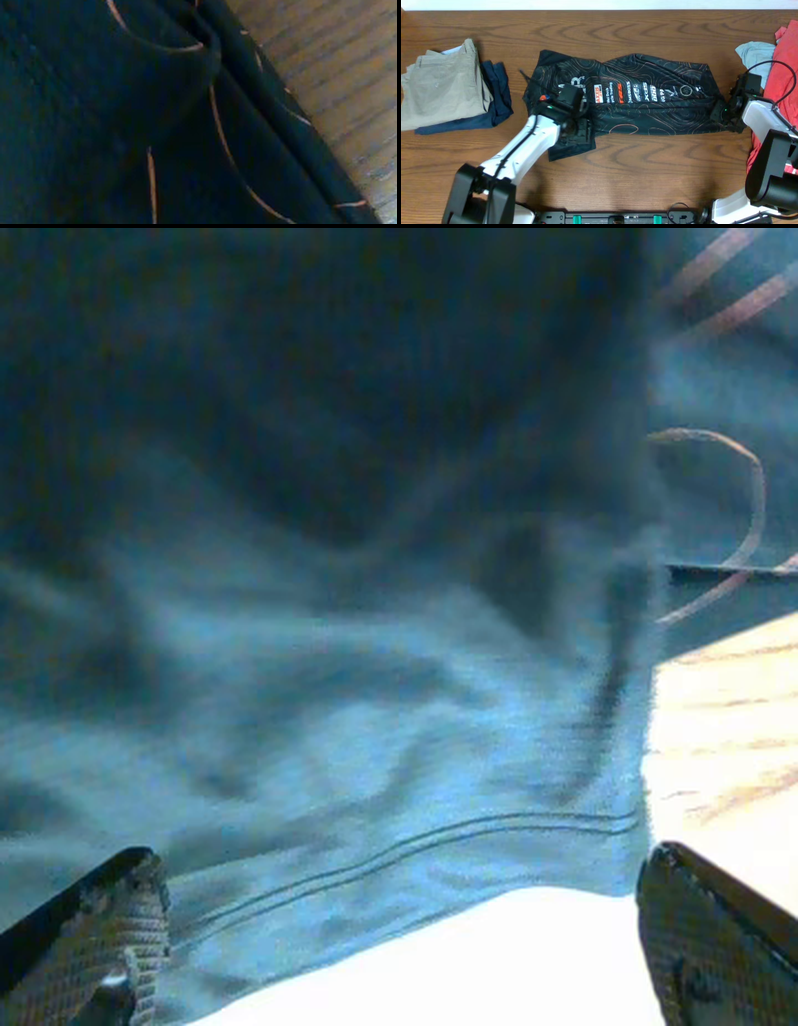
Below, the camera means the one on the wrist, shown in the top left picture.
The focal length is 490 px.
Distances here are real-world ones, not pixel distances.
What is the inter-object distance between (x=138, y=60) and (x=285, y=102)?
0.027 meters

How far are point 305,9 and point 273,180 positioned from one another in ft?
0.099

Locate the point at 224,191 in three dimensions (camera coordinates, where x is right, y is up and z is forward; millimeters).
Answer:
(5, -15, 89)

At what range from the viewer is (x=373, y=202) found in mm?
88

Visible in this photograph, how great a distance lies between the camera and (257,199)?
8.8cm

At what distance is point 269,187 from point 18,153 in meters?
0.047

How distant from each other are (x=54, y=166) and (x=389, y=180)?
6.2 cm

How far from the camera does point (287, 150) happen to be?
0.086 meters

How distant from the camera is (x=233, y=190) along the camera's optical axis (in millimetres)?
89

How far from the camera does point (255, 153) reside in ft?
0.285

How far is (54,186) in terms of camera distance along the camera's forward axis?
9.2cm

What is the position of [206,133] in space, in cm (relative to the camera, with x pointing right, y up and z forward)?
(0.2, -0.4, 8.8)

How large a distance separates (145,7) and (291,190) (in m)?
0.041

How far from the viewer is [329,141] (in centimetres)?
8.7

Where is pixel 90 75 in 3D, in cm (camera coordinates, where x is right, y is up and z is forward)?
(-1.9, 0.6, 8.9)

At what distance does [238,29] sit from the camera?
8.4 centimetres

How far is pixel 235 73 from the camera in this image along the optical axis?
85 millimetres
